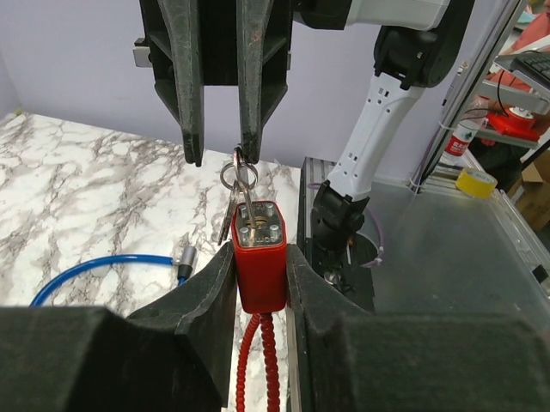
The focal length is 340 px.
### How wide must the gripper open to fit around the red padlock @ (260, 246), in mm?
17 mm, roughly.

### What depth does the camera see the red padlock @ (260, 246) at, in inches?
About 4.5 in from the camera.

